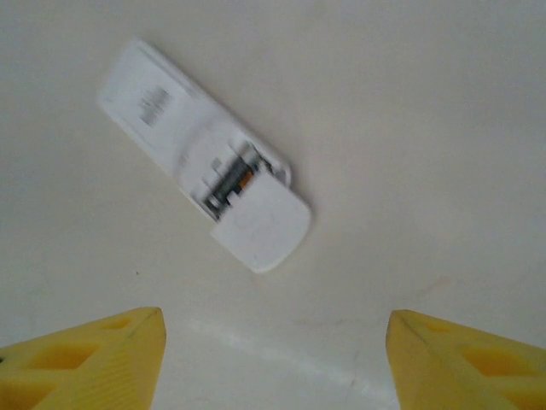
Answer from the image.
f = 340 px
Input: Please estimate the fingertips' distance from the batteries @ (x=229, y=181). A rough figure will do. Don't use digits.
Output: Four inches
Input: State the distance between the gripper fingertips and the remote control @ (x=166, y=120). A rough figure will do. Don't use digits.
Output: Six inches
